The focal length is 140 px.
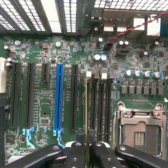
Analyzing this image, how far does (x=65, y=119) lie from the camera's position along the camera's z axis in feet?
0.638

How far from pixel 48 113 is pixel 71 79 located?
0.060 meters

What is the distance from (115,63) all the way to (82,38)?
0.196 feet

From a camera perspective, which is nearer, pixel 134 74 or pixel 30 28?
pixel 30 28

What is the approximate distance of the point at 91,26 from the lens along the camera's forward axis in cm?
19.7

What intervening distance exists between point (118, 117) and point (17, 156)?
0.152m

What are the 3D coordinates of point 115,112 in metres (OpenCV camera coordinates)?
(0.044, 0.041, 0.198)

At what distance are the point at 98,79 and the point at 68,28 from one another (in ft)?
0.259

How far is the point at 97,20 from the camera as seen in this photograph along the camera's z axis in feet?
0.588

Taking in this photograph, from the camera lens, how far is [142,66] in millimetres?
205

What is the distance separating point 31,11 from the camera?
0.138 meters

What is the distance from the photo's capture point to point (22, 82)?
19.3 cm

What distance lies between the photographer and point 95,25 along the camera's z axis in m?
0.194

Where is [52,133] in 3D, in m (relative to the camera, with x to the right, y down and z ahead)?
(-0.045, 0.070, 0.192)

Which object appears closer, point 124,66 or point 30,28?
point 30,28

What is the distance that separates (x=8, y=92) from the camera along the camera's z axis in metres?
0.191

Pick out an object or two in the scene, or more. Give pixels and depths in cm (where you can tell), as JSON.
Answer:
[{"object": "ram", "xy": [86, 105]}, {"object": "processor socket", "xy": [138, 130], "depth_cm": 19.7}]
